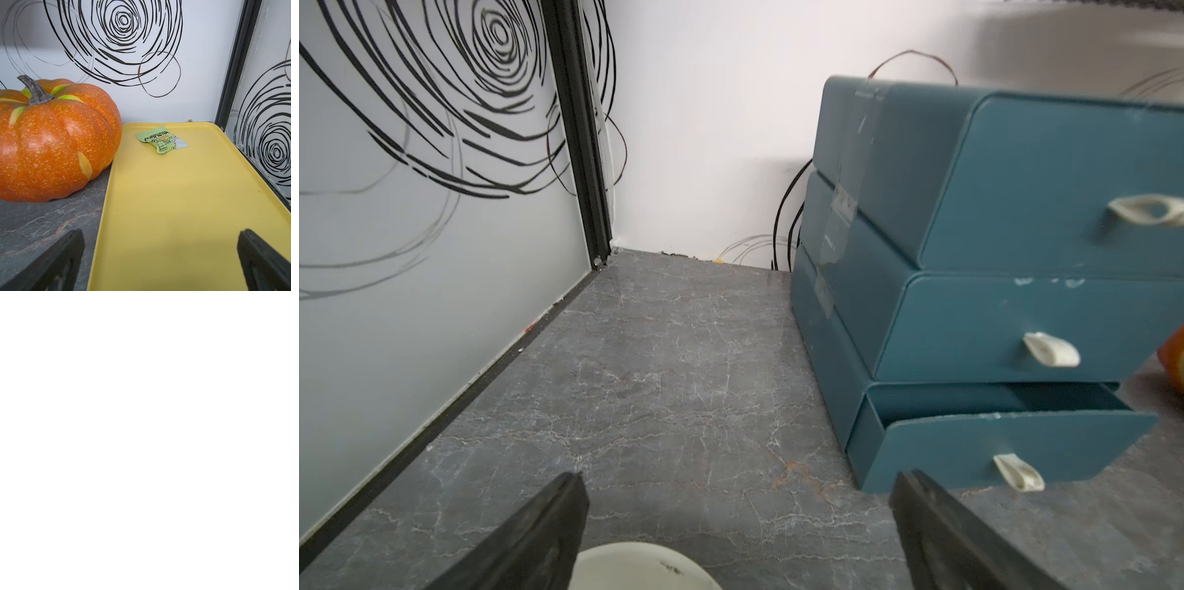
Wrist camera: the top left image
The gap from the gripper tips to the speckled orange pumpkin located at 33,151 is around 17.4 cm.
The distance between the lens and the smooth yellow tray located at 184,201 is 25.6 cm.
The smooth yellow tray located at 184,201 is positioned to the gripper's right.
